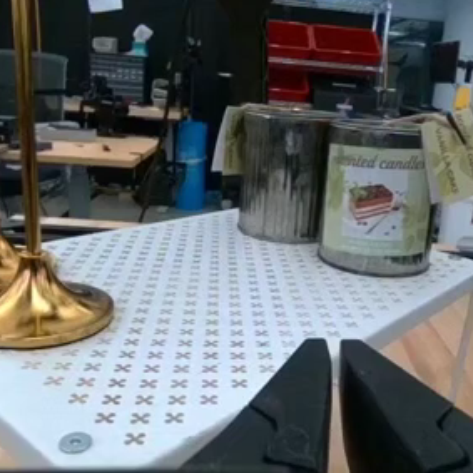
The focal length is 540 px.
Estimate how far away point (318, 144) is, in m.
0.37
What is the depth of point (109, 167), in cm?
204.9
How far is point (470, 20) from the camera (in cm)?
429.6
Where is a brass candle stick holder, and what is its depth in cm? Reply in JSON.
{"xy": [35, 316], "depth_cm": 22.2}
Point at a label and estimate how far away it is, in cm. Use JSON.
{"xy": [376, 196], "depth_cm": 32.3}
